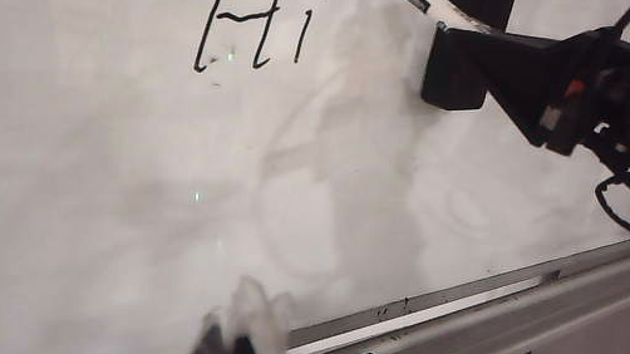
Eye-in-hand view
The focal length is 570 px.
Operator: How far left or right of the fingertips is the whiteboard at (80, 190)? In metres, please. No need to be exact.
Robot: Roughly 0.10 m left for the whiteboard at (80, 190).
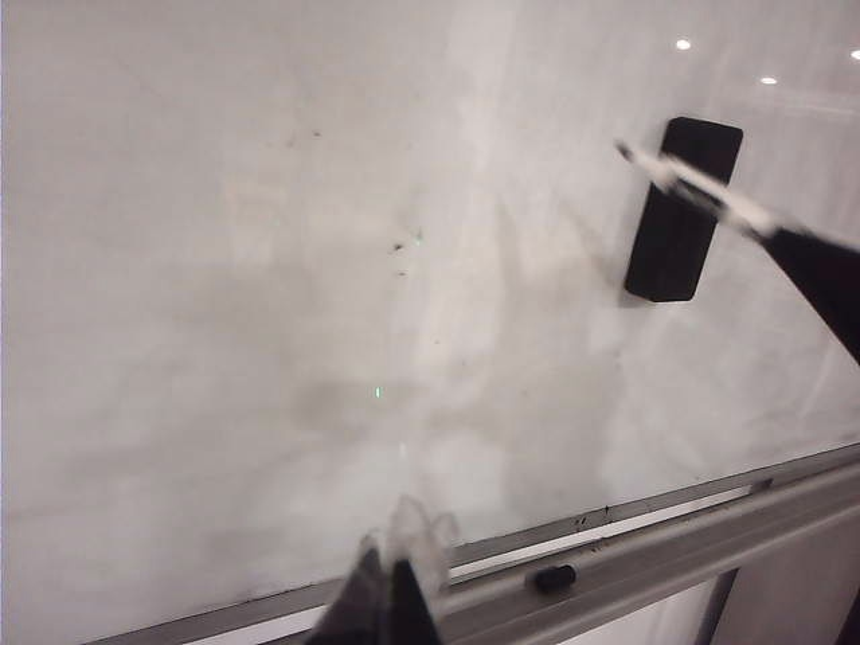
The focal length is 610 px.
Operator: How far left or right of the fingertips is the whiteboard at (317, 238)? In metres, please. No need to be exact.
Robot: Roughly 0.05 m left for the whiteboard at (317, 238).
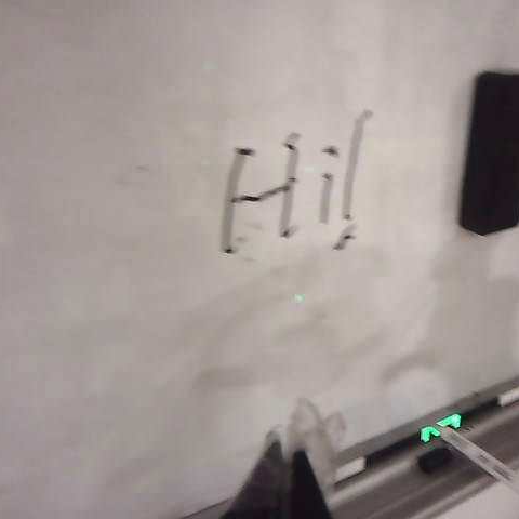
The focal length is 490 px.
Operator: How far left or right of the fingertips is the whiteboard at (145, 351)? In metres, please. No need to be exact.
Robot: Roughly 0.11 m left for the whiteboard at (145, 351).
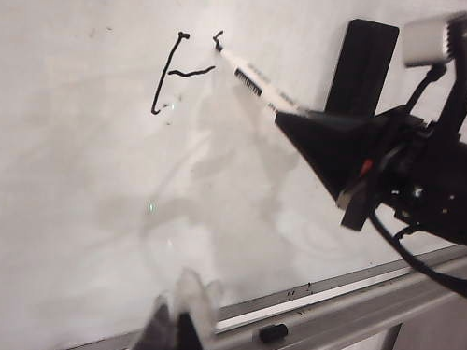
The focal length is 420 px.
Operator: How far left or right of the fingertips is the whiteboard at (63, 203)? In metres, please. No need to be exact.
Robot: Roughly 0.10 m left for the whiteboard at (63, 203).
